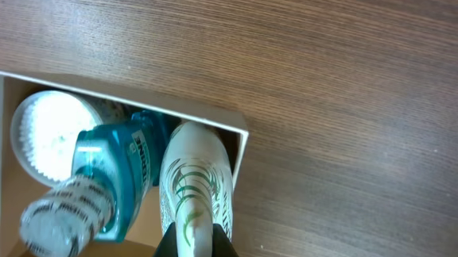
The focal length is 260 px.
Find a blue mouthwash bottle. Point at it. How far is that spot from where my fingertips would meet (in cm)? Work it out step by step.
Where the fingertips would meet: at (200, 234), depth ≈ 9.5 cm
Blue mouthwash bottle: at (86, 211), depth ≈ 11.9 cm
Ahead = object depth − fingertip depth = 11.9 − 9.5 = 2.4 cm
Right of the fingertips ≈ -5.3 cm
Down from the fingertips ≈ -0.1 cm
Total distance = √(ahead² + right² + down²) = √(2.4² + (-5.3)² + (-0.1)²) = 5.8 cm
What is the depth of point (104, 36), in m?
0.264
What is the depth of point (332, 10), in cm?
23.8
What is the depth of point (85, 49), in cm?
26.9
